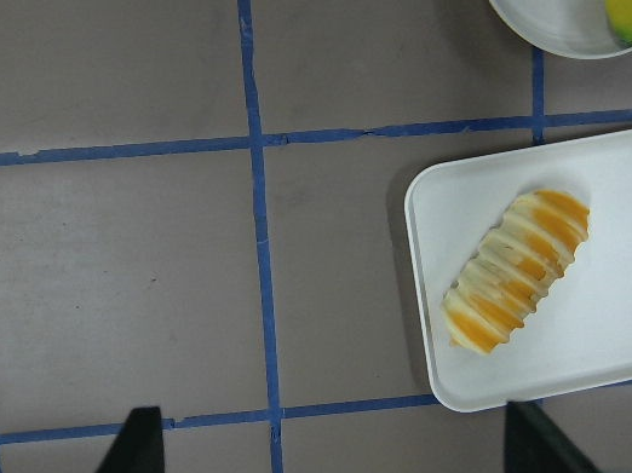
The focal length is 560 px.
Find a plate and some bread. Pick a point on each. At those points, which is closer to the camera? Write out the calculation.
Plate: pixel (602, 327), depth ≈ 49.7 cm
Bread: pixel (523, 254), depth ≈ 44.1 cm
Depths: 44.1 < 49.7
Closer to the camera: bread
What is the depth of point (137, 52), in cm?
44.5
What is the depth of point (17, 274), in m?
0.463
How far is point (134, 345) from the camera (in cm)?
47.7
